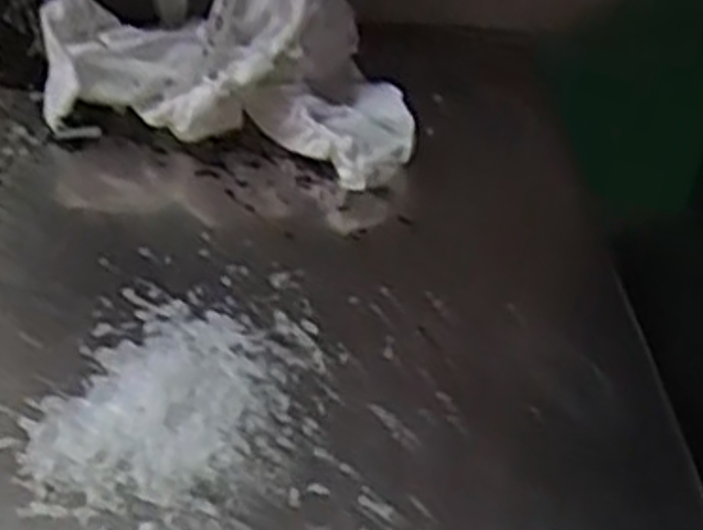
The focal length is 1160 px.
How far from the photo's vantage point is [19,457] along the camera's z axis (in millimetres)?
254

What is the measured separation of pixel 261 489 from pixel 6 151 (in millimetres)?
142

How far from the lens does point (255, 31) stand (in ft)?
1.14

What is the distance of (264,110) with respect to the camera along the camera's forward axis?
350 mm

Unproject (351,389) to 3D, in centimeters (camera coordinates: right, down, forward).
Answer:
(0.0, 3.0, 28.2)

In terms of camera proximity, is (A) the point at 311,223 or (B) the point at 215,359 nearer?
(B) the point at 215,359

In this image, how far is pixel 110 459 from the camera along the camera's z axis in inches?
10.05

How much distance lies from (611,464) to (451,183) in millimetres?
109

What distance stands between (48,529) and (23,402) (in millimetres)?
37

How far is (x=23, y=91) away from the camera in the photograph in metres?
0.36

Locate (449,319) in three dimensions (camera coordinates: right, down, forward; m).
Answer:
(0.026, 0.014, 0.305)

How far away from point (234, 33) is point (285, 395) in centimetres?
12.5

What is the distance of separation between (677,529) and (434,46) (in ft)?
0.63

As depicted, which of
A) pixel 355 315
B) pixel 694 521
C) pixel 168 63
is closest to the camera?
pixel 694 521

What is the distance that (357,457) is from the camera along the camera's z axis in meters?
0.27

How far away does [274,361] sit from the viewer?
0.933ft

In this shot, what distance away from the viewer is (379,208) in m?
0.34

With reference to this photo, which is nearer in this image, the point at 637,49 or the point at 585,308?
the point at 585,308

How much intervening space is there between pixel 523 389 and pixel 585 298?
4.2 centimetres

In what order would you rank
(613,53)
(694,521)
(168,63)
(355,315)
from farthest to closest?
(613,53)
(168,63)
(355,315)
(694,521)

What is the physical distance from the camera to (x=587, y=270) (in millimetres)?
332

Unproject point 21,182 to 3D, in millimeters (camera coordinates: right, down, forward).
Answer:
(-96, -24, 331)
